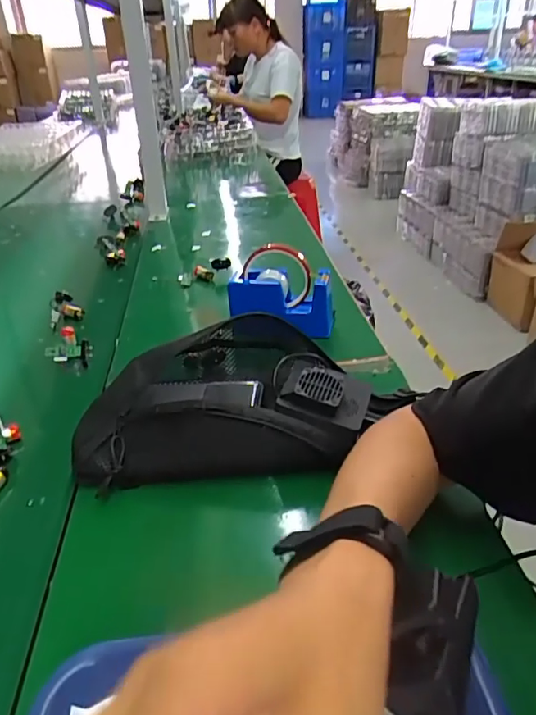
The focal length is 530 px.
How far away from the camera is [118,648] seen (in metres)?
0.316

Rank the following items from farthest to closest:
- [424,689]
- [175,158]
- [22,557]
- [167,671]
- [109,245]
[175,158] > [109,245] > [22,557] > [424,689] > [167,671]

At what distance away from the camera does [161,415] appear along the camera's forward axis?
0.483 m

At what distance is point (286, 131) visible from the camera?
259.0 cm

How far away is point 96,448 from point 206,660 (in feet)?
1.166

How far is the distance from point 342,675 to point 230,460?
12.06 inches

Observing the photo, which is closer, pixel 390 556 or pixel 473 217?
pixel 390 556

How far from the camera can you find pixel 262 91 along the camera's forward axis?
2553 millimetres

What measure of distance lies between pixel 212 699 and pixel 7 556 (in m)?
0.436

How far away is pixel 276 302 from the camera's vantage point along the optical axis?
0.694 metres

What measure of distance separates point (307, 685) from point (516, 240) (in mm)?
2504

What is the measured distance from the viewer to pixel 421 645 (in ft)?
0.707

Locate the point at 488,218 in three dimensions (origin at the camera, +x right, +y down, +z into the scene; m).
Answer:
(1.031, -0.651, 2.478)

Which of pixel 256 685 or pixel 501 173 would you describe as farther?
pixel 501 173

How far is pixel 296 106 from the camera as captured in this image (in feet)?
8.110

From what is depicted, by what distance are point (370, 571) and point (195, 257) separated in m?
0.885

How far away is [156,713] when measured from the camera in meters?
0.139

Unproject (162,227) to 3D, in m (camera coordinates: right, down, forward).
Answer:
(-0.237, -0.293, 1.193)

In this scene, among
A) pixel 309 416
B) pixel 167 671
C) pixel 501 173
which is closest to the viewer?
pixel 167 671

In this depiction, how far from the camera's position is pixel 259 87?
2523mm

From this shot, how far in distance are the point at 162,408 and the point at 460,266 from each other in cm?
234.5

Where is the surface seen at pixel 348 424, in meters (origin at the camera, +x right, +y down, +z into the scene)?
(0.070, 0.058, 0.457)

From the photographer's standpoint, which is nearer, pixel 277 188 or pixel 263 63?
pixel 277 188
